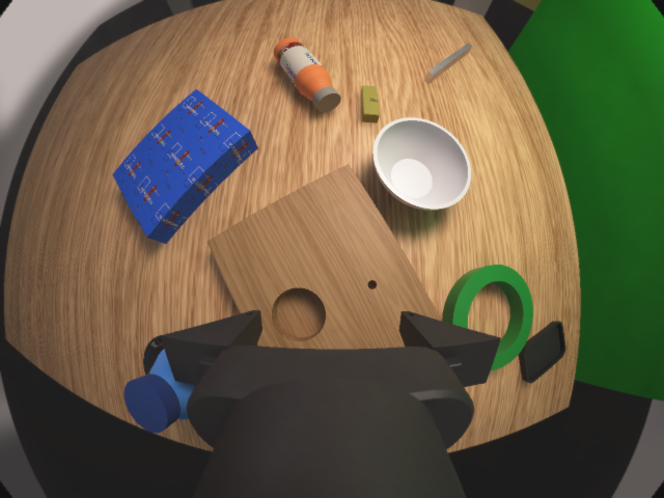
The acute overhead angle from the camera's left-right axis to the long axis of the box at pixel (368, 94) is 88 deg.
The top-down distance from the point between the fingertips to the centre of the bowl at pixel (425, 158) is 6 inches.
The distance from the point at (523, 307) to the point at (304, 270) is 9 inches.
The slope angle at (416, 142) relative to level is 57 deg.
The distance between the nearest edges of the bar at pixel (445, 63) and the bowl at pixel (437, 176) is 5 inches.
